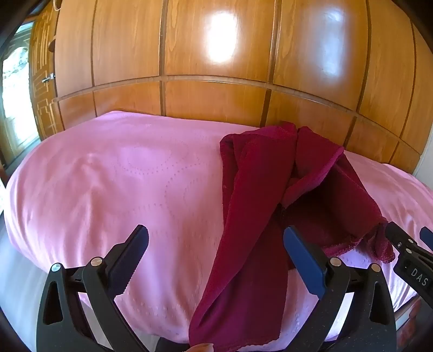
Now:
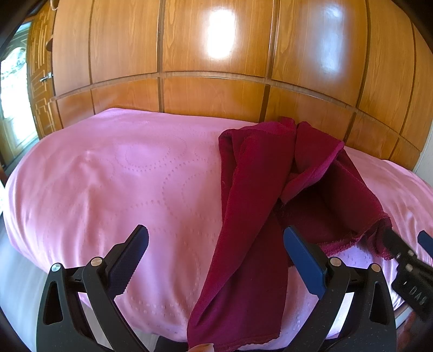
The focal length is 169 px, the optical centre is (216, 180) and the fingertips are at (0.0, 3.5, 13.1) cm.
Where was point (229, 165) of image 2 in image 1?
[230, 169]
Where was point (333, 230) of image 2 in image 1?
[332, 235]
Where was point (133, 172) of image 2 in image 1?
[135, 175]
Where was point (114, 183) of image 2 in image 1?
[116, 186]
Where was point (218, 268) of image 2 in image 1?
[219, 271]
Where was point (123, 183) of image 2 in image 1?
[125, 186]
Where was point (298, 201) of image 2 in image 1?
[299, 205]
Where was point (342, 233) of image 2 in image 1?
[341, 237]
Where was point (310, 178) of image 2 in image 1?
[310, 183]
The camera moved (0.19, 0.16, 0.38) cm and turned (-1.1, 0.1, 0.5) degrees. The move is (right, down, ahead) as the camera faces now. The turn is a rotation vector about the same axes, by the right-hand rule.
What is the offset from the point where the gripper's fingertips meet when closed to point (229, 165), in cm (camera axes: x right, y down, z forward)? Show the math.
Match in image 1: (230, 169)
Lens distortion: small
Corrected for the turn = (230, 169) rotated by (1.1, -0.1, -0.5) degrees = (230, 166)
Shift in x = 230 − 229 = 1 px, too small to triangulate
Depth ≈ 29.5 cm
Right of the camera = (x − centre x) × depth / focal length = (229 − 216) × 29.5 / 169 = 2.3 cm
Down from the camera = (y − centre y) × depth / focal length = (165 − 180) × 29.5 / 169 = -2.6 cm
Offset = (right, down, depth) − fingertips = (2.3, -2.6, 29.5) − (0.0, 3.5, 13.1) = (2.3, -6.1, 16.4) cm
Between the fingers? no
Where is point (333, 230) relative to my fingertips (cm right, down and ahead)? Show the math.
Match in image 1: (332, 235)
Lens distortion: too large to triangulate
Depth ≈ 19.6 cm
Right of the camera ≈ 17.3 cm
Down from the camera ≈ 7.4 cm
Offset = (right, down, depth) − fingertips = (17.3, 7.4, 19.6) − (0.0, 3.5, 13.1) = (17.3, 3.9, 6.5) cm
Between the fingers? no
